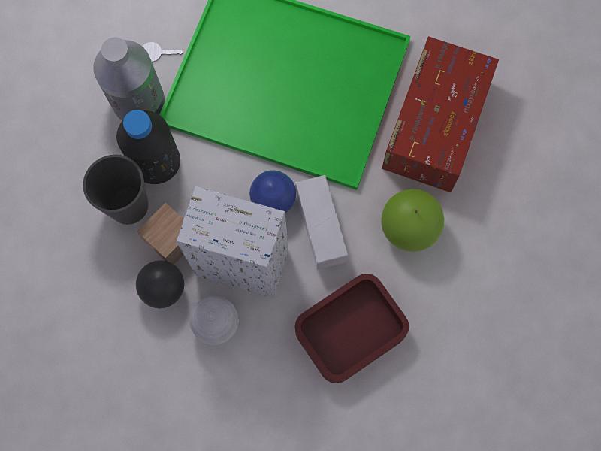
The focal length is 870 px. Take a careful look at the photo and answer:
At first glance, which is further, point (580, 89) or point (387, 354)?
point (580, 89)

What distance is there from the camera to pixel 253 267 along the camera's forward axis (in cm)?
90.7

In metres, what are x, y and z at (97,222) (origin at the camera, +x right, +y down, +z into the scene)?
(-0.252, -0.004, 1.075)

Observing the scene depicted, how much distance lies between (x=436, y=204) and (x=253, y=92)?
0.926ft

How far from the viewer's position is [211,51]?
1133mm

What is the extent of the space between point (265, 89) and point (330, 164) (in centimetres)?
13.2

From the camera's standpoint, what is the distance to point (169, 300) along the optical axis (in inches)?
39.63

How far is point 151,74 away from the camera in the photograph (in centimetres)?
102.9

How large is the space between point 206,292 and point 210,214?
17.6 cm

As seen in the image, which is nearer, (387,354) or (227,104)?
(387,354)

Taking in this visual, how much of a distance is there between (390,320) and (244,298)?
17.7 centimetres

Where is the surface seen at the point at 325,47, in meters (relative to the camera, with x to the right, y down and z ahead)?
(0.033, -0.232, 1.133)

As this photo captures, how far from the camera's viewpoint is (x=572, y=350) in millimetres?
1027

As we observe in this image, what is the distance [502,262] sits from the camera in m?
1.057

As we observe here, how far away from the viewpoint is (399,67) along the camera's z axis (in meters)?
1.116

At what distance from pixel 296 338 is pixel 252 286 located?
0.084 meters

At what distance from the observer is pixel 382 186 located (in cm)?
108.4

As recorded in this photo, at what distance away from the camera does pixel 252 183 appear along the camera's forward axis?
1.046m

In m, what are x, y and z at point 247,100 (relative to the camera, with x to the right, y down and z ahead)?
(-0.068, -0.161, 1.114)
